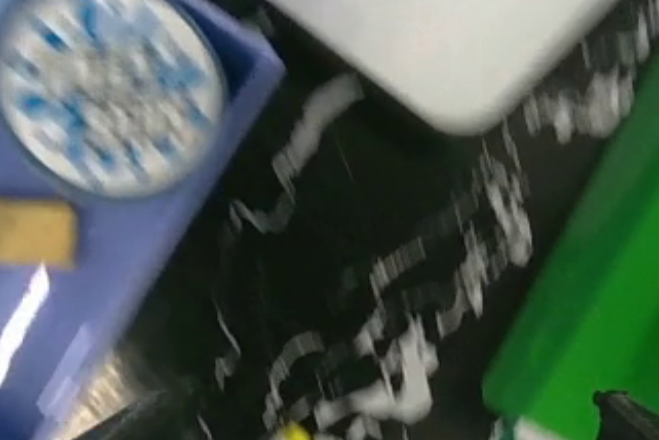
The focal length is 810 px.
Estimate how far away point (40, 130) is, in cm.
22.5
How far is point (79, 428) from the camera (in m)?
0.306
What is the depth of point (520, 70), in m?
0.284
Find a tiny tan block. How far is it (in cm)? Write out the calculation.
Position in the image: (17, 231)
Endpoints: (24, 265), (27, 199)
Size in the image = sqrt((27 - 24)**2 + (265 - 199)**2) = 66 px
True size ~ 2.3 cm
Distance = focal length * true size / size in the image = 810 * 2.3 / 66 = 28.2 cm
